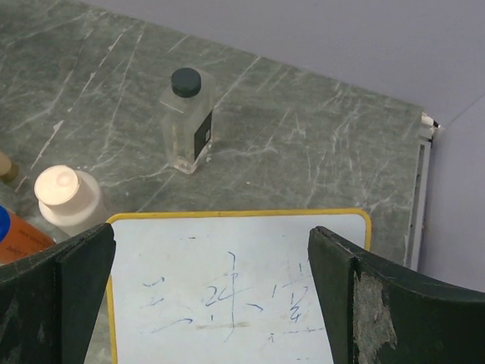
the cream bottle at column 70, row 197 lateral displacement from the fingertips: left: 0.158 meters
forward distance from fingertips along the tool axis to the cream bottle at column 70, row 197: 0.130 meters
